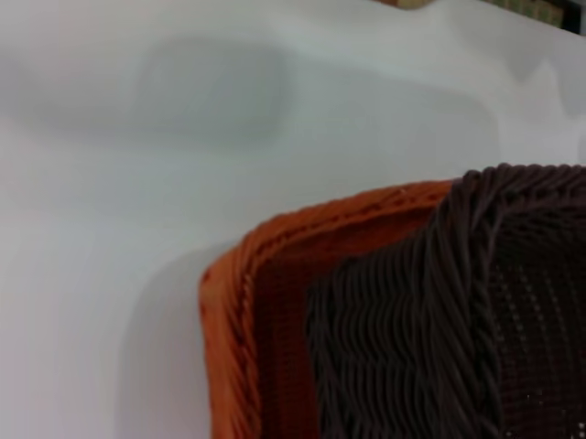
depth reading for the point at column 249, row 144 ... 13.5in.
the point at column 255, row 158 to the orange basket located at column 240, row 284 dist ... 5.0in.
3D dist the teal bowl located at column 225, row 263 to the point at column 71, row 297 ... Not found.
